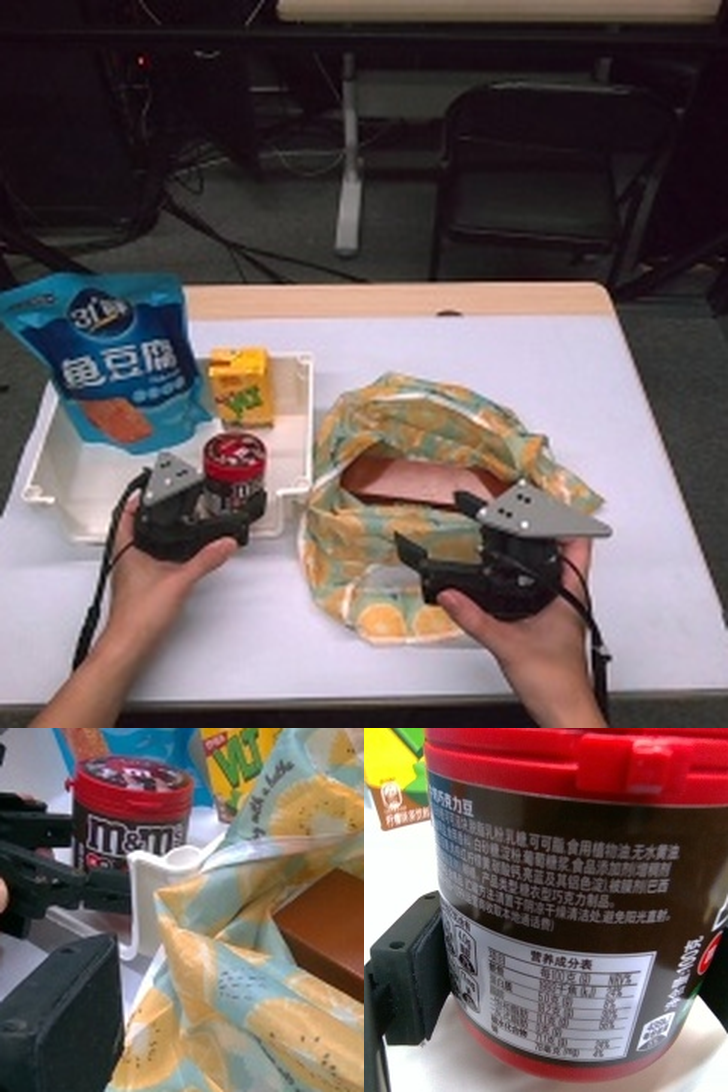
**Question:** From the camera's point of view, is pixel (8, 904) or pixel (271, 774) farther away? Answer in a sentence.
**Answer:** Pixel (8, 904) is the more distant one.

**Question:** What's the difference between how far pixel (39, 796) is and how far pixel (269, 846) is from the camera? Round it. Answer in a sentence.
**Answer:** The gap is 28 cm.

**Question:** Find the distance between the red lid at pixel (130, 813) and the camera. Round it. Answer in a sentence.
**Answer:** That's 28 cm.

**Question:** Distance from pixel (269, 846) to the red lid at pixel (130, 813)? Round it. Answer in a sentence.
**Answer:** That's roughly 9 cm.

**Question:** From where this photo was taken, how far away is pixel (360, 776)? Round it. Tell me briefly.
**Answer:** Close to 22 cm.

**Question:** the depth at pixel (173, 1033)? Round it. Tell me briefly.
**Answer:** 25 cm or so.

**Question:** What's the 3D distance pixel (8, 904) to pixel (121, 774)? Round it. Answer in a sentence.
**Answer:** I get 9 cm.

